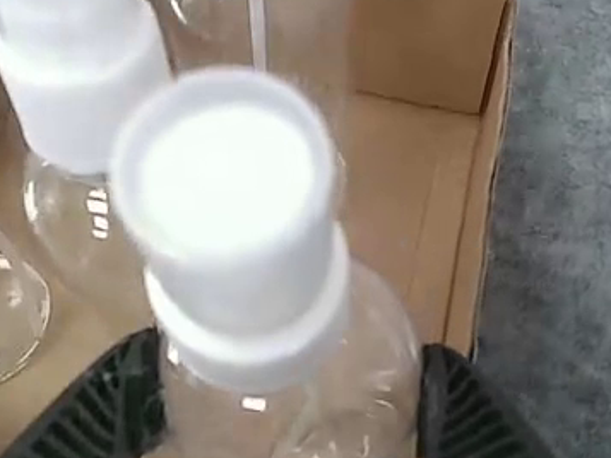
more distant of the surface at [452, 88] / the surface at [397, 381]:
surface at [452, 88]
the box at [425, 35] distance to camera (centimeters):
24
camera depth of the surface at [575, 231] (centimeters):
22
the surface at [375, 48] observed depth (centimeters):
25
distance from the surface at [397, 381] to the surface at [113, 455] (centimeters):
4
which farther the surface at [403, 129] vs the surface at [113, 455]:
surface at [403, 129]
